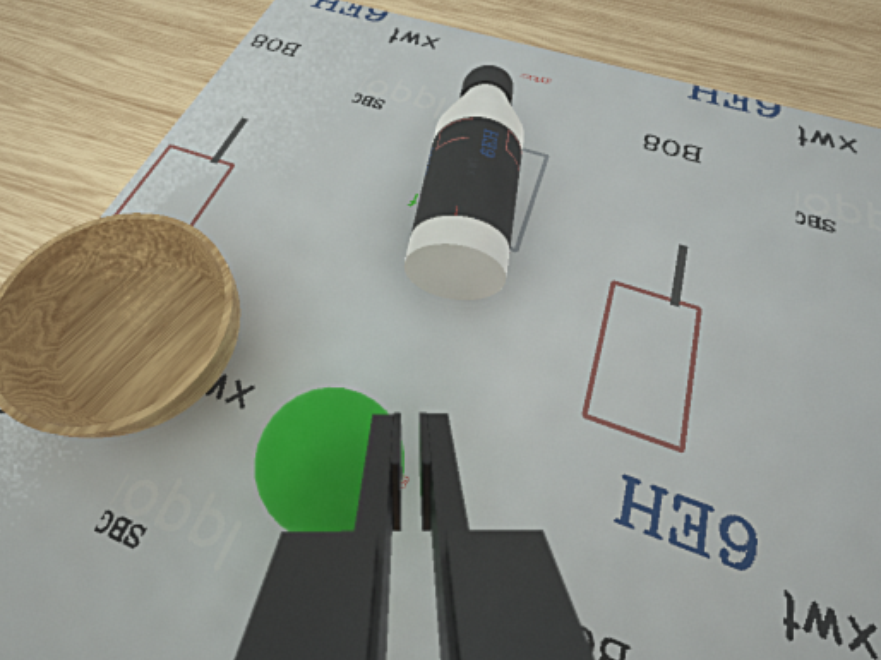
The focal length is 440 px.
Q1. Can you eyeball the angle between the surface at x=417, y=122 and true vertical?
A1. 90°

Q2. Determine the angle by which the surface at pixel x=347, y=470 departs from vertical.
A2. 67°

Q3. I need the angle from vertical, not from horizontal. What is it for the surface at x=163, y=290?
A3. 90°

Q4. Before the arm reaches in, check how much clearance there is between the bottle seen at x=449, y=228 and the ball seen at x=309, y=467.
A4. 6.7 cm

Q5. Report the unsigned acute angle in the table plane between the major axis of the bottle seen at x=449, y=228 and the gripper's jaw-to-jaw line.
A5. 78°

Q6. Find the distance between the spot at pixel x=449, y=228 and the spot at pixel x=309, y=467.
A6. 11.2 cm

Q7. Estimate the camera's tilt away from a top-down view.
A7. 24°

